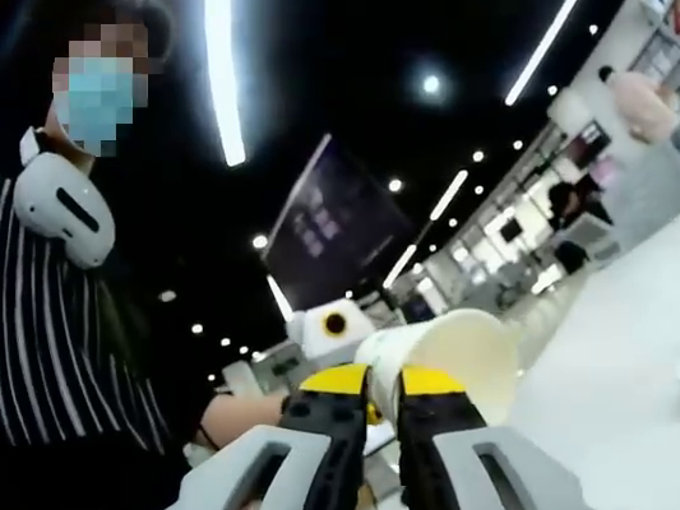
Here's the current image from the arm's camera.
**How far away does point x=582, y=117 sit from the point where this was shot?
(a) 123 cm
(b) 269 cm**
(b)

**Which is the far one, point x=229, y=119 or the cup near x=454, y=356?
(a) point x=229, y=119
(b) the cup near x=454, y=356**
(a)

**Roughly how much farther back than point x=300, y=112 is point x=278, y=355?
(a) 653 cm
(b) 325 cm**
(b)

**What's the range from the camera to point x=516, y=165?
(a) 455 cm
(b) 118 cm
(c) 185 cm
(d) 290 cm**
(a)

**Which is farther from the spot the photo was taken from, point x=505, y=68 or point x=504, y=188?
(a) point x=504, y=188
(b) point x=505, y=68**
(a)

